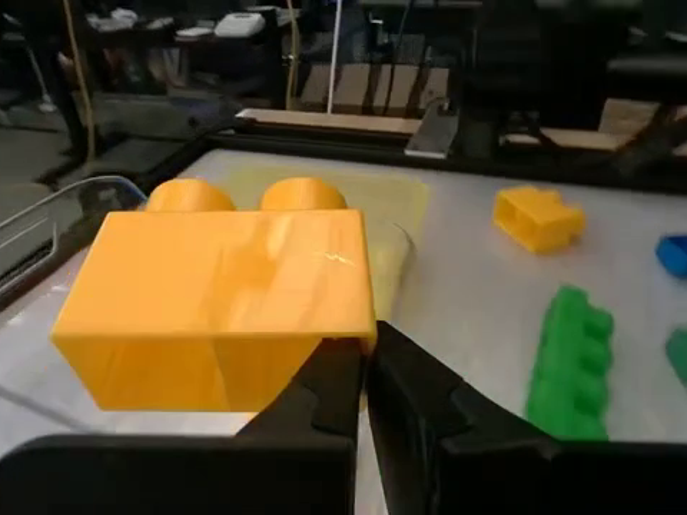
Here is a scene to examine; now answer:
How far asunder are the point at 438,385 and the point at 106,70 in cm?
424.8

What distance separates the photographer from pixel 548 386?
0.900ft

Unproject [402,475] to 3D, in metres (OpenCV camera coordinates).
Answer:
(0.009, 0.033, 0.071)

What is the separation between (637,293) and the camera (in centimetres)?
38.6

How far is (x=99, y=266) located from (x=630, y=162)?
1.813ft

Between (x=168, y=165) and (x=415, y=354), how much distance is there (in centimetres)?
56.2

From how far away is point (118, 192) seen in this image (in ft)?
1.692

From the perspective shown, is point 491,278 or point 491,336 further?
point 491,278

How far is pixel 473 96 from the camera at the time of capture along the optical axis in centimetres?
52.2

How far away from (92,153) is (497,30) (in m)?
3.178

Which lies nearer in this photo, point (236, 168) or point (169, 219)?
point (169, 219)

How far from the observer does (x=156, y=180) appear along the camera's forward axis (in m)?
0.547

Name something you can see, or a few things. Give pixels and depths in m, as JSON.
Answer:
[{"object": "chunky orange two-stud plastic brick", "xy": [221, 309], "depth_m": 0.093}]

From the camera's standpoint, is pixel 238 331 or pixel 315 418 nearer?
pixel 315 418

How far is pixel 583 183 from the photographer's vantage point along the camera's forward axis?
53.3cm

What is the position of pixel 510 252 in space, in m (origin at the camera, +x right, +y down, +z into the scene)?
(0.150, -0.004, 0.435)

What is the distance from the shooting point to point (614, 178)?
20.57 inches

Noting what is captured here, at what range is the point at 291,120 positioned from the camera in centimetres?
72.1
